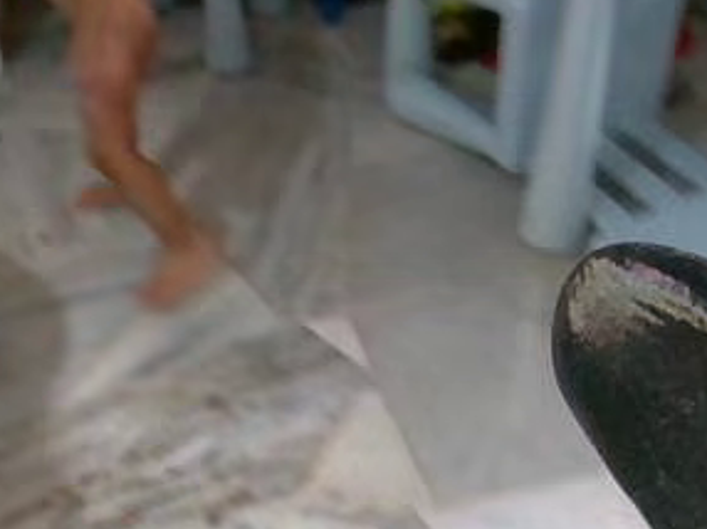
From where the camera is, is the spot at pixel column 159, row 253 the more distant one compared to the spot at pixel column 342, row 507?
yes
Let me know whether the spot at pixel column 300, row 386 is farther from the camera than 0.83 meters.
yes
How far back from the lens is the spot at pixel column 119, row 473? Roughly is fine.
1.08 meters
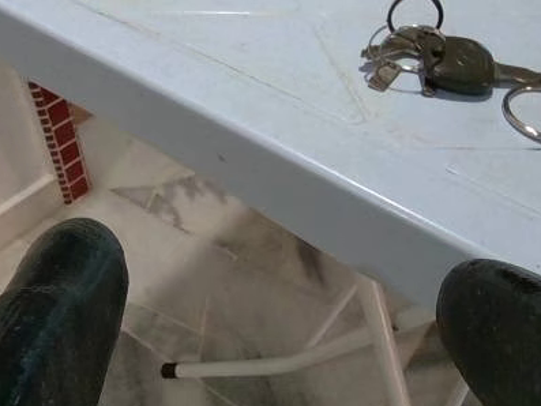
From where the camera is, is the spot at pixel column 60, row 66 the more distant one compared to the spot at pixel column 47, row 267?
yes
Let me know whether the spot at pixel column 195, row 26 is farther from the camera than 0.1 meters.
yes
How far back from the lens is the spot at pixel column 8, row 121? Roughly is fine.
0.95 meters
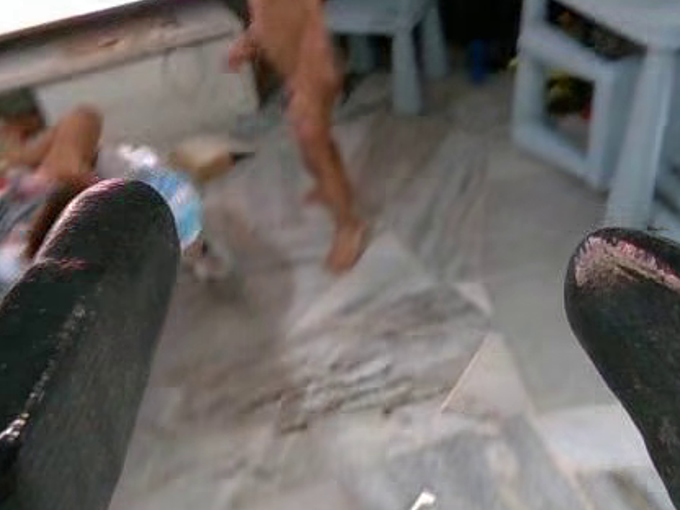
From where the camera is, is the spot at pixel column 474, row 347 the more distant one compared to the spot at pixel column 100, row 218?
yes
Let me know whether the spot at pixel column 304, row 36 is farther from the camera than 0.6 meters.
yes
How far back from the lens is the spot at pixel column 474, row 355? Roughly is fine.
1.12 meters
